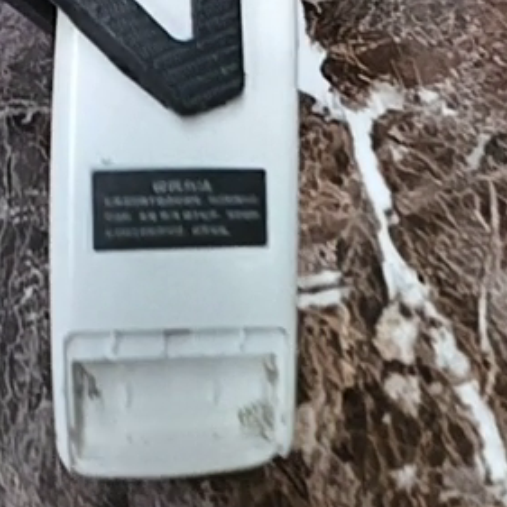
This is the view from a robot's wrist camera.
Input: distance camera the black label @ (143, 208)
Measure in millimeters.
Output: ~123 mm
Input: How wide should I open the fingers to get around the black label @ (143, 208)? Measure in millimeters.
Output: ~16 mm
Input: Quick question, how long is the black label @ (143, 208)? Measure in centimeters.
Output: ~3.6 cm
